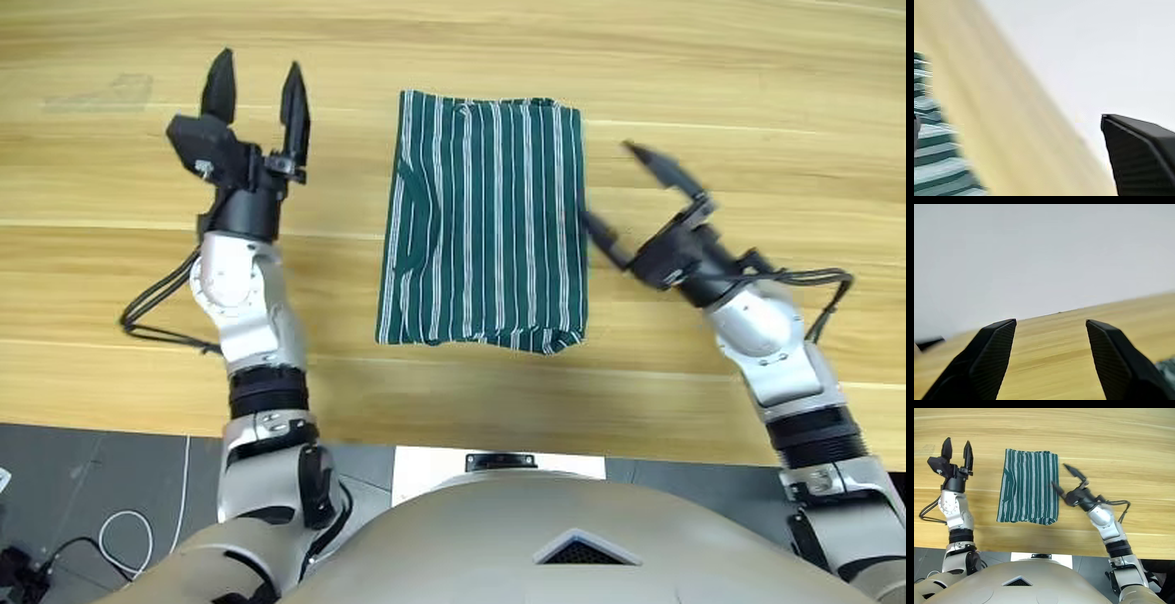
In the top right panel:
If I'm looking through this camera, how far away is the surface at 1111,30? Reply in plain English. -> 28.3 inches from the camera.
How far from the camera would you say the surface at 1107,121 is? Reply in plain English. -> That's 3.9 inches.
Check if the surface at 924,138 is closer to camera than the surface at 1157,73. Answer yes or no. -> yes
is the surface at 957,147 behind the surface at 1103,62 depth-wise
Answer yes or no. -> no
